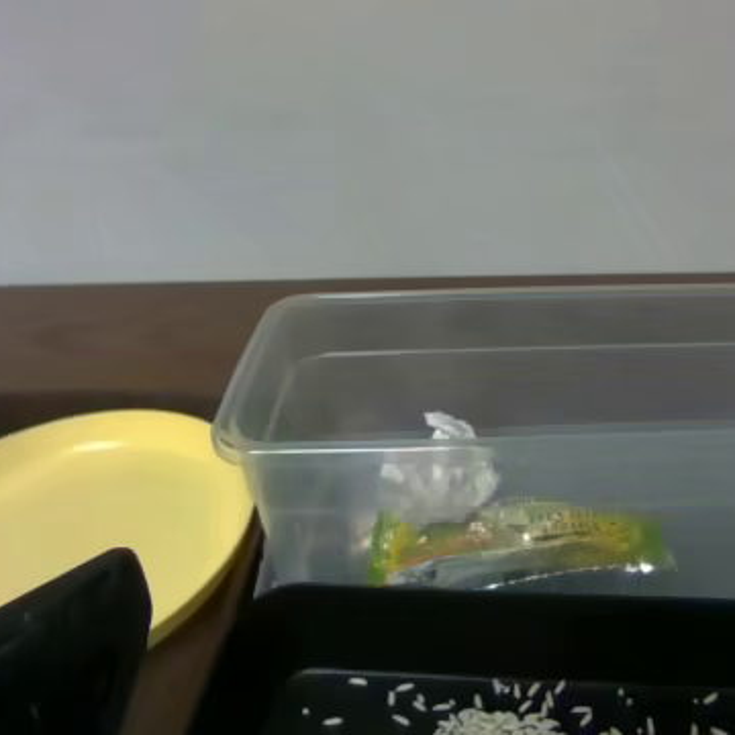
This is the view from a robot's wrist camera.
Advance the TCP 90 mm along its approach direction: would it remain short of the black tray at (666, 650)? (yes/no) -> Yes
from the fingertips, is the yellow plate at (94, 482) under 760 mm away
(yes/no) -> Yes
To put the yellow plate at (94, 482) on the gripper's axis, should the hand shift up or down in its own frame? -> down
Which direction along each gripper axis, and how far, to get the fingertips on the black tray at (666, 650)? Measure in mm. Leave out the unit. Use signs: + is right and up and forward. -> 79, -134, 114
